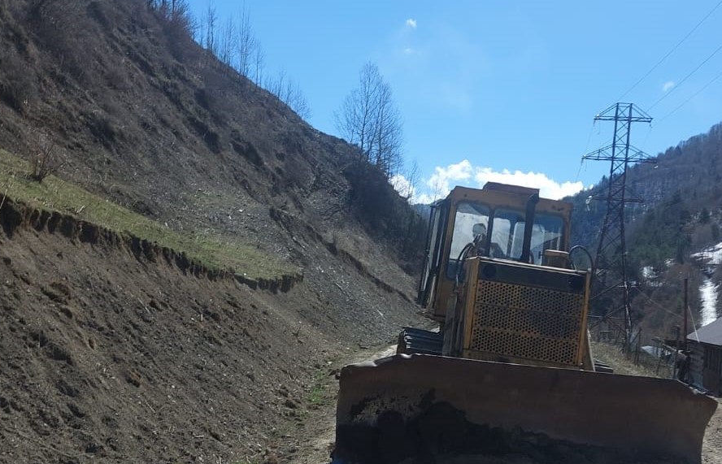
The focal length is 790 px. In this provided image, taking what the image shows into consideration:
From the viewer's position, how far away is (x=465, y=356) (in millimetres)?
8675

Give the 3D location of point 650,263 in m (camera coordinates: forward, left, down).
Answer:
(73.71, -26.93, 2.97)

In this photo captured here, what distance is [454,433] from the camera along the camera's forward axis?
7767 millimetres

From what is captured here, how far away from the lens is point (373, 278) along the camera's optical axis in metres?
39.2

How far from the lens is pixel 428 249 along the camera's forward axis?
12.2 m

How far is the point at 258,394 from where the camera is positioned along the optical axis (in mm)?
11590

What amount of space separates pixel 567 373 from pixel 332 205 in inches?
1580

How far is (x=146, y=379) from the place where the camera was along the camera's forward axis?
29.1 feet

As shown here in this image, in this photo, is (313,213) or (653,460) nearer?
(653,460)

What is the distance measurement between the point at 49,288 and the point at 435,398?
436cm

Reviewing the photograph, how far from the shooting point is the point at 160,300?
37.9ft

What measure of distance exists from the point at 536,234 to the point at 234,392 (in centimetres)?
467

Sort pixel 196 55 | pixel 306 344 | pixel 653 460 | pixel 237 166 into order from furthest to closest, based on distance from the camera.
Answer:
pixel 196 55 → pixel 237 166 → pixel 306 344 → pixel 653 460

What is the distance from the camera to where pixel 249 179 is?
36.7m

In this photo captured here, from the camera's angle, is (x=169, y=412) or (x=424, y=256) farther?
(x=424, y=256)

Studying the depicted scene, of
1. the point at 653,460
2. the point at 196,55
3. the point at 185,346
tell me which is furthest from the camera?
the point at 196,55

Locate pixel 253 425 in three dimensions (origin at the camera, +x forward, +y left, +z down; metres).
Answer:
(10.23, 1.41, 2.53)

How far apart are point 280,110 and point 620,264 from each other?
2824 centimetres

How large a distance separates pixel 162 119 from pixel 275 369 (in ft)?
69.4

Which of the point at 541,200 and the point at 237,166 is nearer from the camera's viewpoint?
the point at 541,200

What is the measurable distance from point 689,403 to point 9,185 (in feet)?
29.2

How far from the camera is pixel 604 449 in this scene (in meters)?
7.77

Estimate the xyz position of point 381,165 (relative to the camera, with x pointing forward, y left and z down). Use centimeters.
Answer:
(6110, -159, -511)
